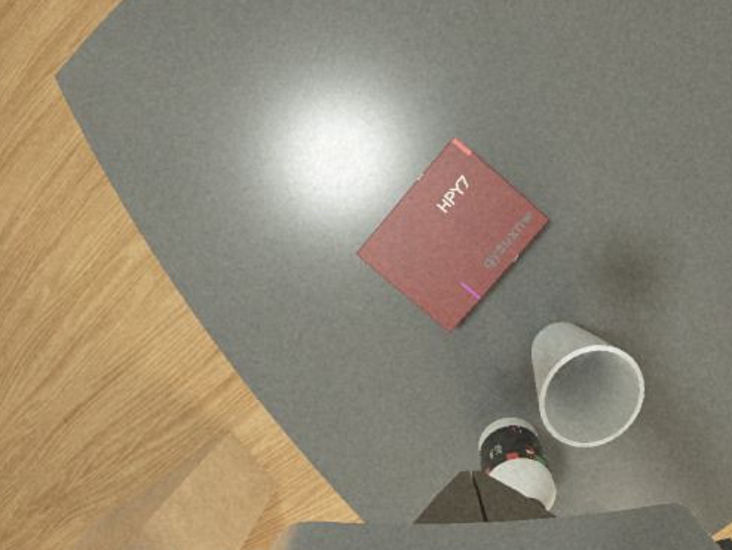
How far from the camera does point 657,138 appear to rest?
32.3 centimetres

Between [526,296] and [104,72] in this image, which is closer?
[526,296]

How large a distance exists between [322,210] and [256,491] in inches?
44.66

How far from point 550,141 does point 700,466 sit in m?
0.33

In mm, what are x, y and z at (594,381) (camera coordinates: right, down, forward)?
(168, 79, 327)

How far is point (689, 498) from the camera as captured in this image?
36.0 centimetres

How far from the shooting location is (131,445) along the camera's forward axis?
144.4 centimetres

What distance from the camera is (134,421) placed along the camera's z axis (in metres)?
1.42

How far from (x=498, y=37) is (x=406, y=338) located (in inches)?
9.68

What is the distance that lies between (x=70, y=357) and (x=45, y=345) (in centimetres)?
13.0

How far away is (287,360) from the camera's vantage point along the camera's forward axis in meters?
0.40

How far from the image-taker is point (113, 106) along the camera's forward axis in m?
0.40

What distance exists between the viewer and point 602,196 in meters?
0.34

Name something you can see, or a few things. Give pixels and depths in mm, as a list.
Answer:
- bottle (517, 460): 309 mm
- cup (584, 385): 334 mm
- box (452, 235): 335 mm

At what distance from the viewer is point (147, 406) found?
140.3cm

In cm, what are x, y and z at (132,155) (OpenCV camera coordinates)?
(-21.2, -10.7, 39.9)

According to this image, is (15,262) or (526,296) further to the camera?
(15,262)
